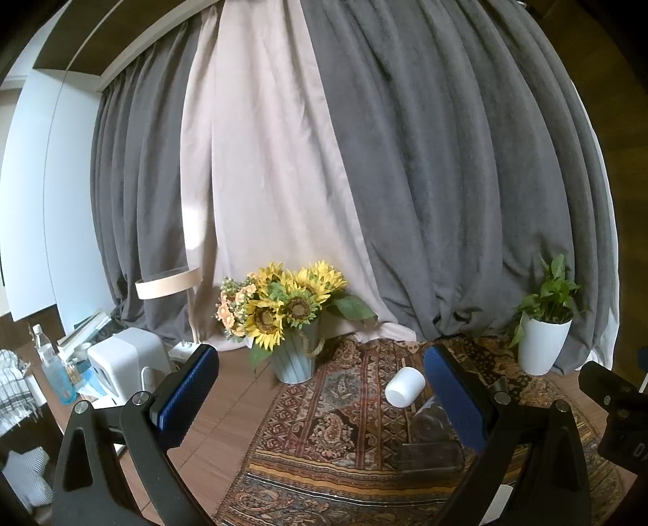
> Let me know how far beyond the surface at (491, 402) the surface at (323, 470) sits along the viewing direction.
23.9 cm
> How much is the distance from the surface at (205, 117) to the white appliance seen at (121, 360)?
65.4 cm
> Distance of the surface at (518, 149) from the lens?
37.6 cm
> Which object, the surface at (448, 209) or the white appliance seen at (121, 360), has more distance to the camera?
the surface at (448, 209)
